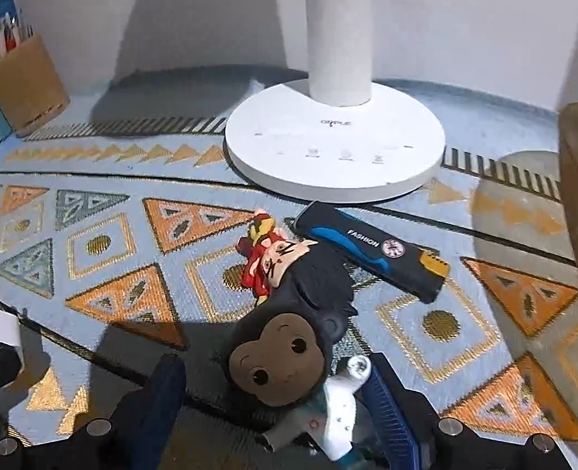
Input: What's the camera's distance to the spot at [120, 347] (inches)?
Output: Maybe 5.6in.
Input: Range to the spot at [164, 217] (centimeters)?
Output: Maybe 19.9cm.
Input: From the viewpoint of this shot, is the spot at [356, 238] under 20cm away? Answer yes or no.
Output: yes
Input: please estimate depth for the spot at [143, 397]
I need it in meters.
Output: 0.081m, roughly.
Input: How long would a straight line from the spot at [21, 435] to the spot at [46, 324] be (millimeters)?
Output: It comes to 66mm.
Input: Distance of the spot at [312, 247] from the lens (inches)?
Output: The depth is 5.6in.
